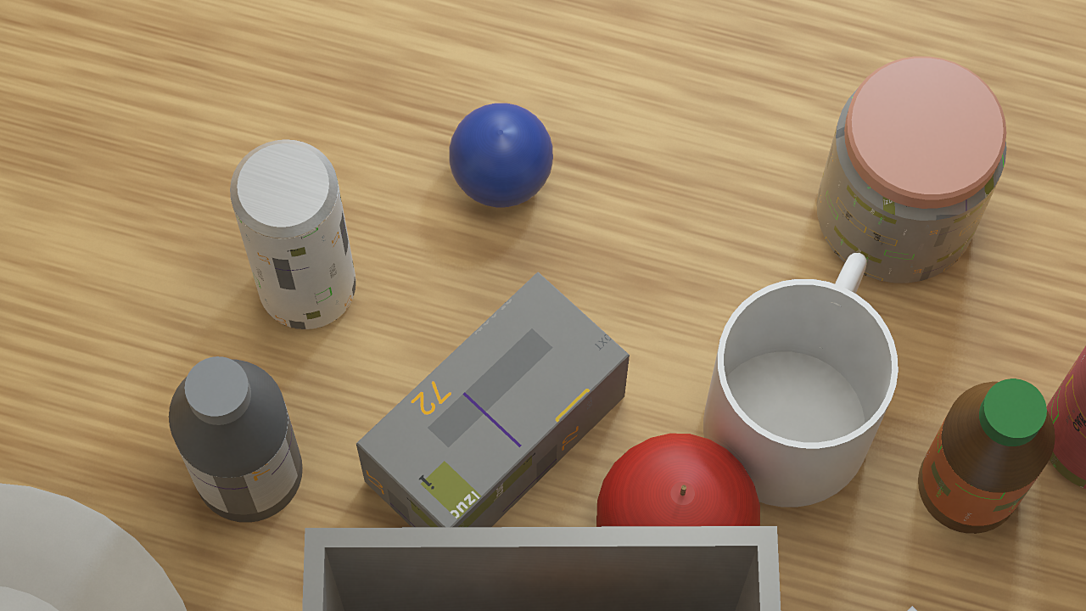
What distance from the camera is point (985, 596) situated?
1189 millimetres

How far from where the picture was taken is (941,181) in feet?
3.784

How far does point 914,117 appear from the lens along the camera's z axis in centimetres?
116.6

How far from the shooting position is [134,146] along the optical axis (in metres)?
1.280

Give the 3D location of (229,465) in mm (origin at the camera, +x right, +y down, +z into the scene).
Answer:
(-152, 78, 1114)

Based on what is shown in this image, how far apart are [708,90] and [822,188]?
0.100 meters

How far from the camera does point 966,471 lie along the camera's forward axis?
1.124 m

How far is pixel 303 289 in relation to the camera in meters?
1.183

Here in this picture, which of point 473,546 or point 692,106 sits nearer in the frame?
point 473,546

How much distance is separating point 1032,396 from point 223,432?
1.271 ft

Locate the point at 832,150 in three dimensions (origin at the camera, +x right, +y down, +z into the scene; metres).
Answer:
(0.151, -0.081, 1.196)

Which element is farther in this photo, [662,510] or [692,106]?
[692,106]

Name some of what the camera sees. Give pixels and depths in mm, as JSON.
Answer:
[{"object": "jar", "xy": [912, 168], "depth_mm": 1156}, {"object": "box", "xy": [495, 412], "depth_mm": 1154}]

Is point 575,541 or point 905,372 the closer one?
point 575,541

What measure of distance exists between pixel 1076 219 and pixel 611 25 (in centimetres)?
28.2

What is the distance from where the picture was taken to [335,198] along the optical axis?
112.7cm

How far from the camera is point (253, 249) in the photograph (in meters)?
1.149

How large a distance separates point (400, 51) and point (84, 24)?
0.181 m
